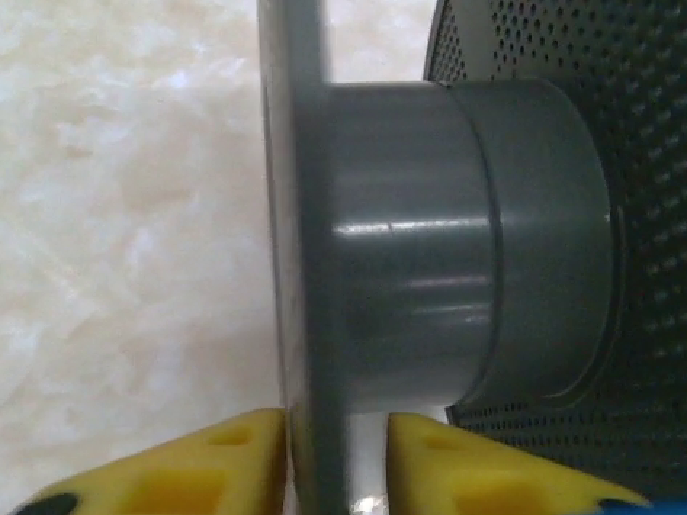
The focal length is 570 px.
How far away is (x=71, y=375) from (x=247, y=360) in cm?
6.9

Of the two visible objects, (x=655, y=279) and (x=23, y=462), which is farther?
(x=23, y=462)

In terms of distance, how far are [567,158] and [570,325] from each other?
0.105 ft

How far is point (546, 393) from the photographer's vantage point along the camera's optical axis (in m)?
0.123

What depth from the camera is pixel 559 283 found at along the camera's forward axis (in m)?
0.108

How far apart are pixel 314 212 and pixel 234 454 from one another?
38 mm

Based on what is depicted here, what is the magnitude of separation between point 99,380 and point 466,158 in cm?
17.8

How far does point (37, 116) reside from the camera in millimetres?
256

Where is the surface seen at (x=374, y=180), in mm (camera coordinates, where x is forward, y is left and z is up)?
(105, -6, 14)

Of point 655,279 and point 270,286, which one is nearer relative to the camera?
point 655,279

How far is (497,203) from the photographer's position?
0.350 feet

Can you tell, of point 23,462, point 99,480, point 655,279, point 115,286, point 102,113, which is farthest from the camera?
point 102,113

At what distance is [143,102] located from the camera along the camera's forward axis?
10.41 inches

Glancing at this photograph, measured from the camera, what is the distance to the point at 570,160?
0.360ft

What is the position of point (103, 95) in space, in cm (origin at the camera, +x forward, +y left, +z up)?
(26.3, 11.3, 7.7)

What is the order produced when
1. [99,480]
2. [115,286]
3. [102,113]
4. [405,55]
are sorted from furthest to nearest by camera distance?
[405,55] → [102,113] → [115,286] → [99,480]

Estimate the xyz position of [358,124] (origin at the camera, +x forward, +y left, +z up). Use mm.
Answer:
(110, -3, 26)

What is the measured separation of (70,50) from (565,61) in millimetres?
243

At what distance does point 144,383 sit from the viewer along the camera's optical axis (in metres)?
0.225

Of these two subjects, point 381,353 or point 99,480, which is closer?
point 99,480

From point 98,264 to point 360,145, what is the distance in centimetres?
17.0

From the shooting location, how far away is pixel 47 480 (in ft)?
0.691

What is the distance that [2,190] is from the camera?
0.799ft
